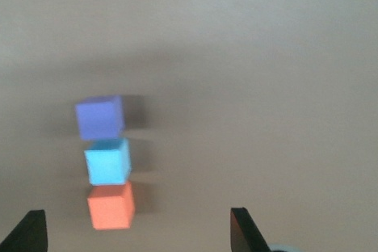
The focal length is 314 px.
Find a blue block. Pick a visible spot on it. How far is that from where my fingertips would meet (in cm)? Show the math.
Where the fingertips would meet: pixel (138, 213), depth: about 16.4 cm
Blue block: pixel (109, 161), depth: about 52.3 cm
Ahead = object depth - fingertip depth = 52.3 - 16.4 = 35.9 cm
Right of the fingertips: about -7.3 cm
Down from the fingertips: about 4.4 cm
Distance = sqrt(ahead^2 + right^2 + down^2) = sqrt(35.9^2 + (-7.3)^2 + 4.4^2) = 36.9 cm
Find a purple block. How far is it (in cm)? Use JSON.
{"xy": [99, 117], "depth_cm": 50.4}
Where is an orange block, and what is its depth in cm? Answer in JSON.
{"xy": [111, 207], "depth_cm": 54.2}
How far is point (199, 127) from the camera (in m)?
0.56
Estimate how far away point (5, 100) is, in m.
0.58
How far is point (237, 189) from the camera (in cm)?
57.7
